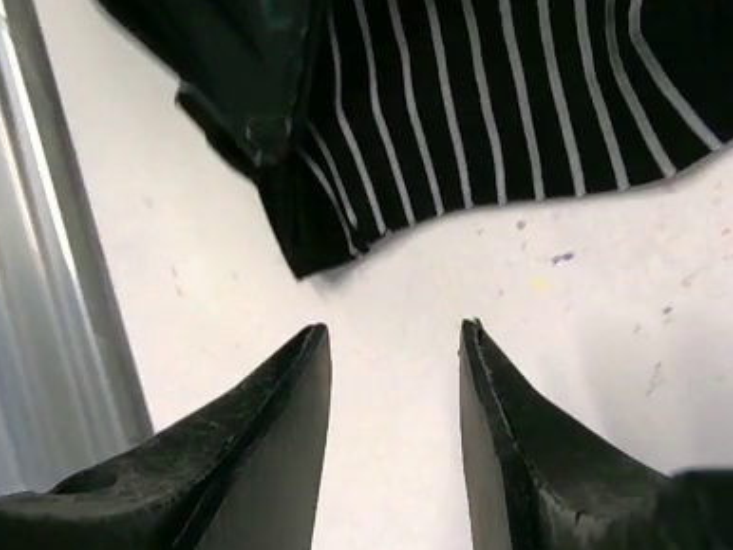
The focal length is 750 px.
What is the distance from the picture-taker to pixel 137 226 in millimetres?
300

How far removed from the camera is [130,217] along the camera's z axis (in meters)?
0.302

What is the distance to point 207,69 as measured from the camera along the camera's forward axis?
222mm

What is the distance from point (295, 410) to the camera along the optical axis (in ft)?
0.384

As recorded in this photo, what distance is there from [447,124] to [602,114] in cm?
4.8

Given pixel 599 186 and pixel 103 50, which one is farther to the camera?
pixel 103 50

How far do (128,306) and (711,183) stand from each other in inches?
8.76

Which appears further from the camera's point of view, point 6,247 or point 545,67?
point 6,247

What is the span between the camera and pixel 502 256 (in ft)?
0.750

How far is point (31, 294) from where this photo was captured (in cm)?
33.1

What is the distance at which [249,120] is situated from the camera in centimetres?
23.4

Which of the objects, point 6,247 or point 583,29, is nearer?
point 583,29

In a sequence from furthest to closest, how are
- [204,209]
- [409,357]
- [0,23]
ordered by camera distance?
[0,23], [204,209], [409,357]

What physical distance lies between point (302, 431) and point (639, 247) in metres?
0.127

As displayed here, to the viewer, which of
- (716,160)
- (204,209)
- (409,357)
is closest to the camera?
(716,160)

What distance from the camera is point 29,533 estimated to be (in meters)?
0.045

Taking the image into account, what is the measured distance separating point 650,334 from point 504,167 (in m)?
0.065

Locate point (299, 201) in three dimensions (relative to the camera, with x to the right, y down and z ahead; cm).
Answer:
(-2.2, -2.4, 24.9)

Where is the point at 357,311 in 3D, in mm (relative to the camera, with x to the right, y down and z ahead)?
(-3, 12, 256)

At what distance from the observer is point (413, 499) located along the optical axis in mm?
254

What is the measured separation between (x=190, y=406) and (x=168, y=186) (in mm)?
86

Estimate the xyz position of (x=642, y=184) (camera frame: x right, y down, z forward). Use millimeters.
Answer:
(78, -26, 206)

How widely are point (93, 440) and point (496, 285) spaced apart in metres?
0.192
